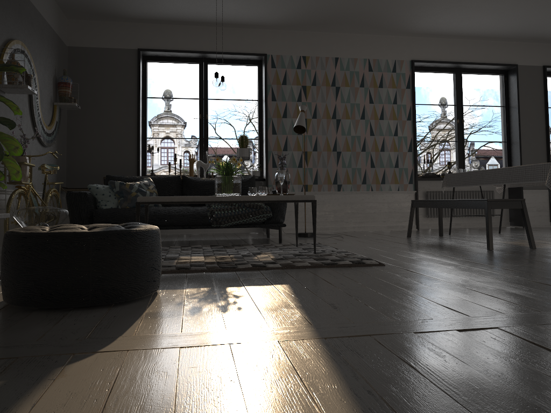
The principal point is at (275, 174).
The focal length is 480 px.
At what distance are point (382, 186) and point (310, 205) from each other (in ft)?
3.81

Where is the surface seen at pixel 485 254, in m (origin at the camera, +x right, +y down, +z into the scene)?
(1.75, 0.67, 3.97)

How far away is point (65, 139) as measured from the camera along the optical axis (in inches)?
254

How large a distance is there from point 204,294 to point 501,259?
7.89 feet

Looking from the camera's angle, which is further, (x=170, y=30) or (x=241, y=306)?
(x=170, y=30)

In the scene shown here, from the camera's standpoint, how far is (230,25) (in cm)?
686

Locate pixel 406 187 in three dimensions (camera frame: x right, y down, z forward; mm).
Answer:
(1998, 205, 7258)

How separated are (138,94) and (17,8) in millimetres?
2106

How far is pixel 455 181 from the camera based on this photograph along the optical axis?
5.90 metres

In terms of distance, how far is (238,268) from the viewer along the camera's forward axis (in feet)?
10.4

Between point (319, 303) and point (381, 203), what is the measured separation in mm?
5242

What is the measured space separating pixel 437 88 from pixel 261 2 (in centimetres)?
3827

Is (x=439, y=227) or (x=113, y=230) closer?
(x=113, y=230)

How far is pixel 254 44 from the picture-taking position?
698cm

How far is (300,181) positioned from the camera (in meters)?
6.98

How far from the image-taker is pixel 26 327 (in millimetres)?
1768

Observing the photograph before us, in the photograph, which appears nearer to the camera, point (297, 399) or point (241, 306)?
point (297, 399)

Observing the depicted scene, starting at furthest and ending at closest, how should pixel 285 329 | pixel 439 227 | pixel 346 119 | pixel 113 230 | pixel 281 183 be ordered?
1. pixel 346 119
2. pixel 439 227
3. pixel 281 183
4. pixel 113 230
5. pixel 285 329

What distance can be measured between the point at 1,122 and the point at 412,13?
523 centimetres

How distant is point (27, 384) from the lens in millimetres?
1204

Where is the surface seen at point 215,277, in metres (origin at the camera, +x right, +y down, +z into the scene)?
(-0.37, 0.63, 2.91)

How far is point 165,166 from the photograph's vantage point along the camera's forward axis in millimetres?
36928

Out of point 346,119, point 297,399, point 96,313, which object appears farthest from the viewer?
point 346,119
